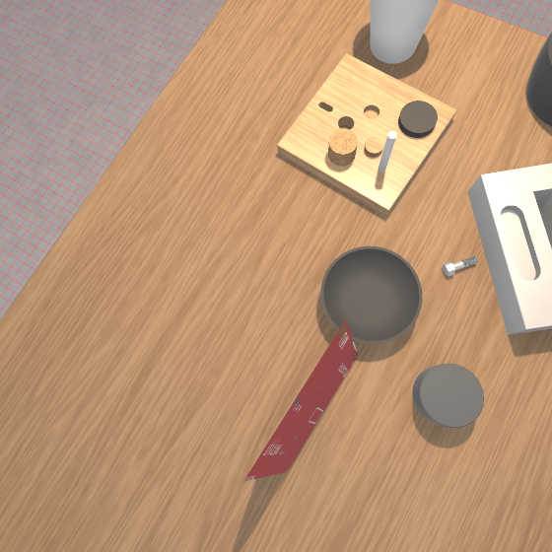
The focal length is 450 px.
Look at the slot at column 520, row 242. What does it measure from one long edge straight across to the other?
2.3 centimeters
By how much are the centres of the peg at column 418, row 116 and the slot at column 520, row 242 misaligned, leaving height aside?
17.4 centimeters
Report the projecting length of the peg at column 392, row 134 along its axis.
6.7 centimeters
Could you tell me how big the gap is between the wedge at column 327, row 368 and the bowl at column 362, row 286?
0.5 centimeters
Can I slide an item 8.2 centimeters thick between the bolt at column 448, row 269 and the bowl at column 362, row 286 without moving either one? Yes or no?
no
